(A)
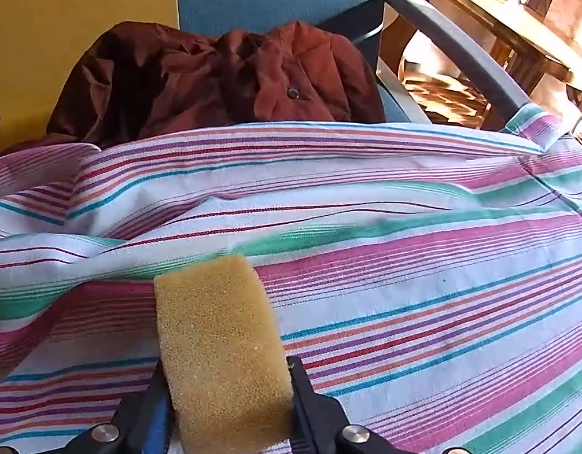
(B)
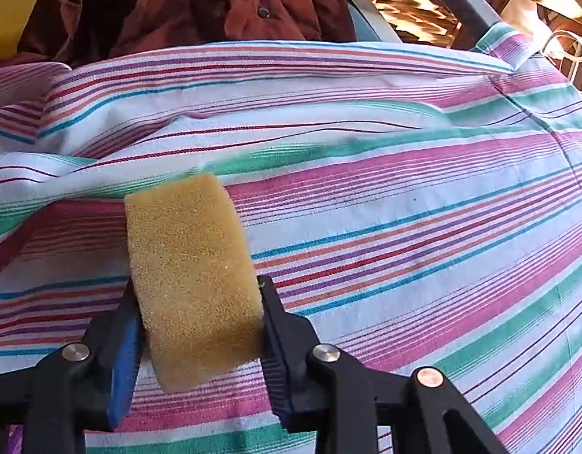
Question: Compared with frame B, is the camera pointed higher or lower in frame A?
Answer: Higher.

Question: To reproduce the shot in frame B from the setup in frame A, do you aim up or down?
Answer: Down.

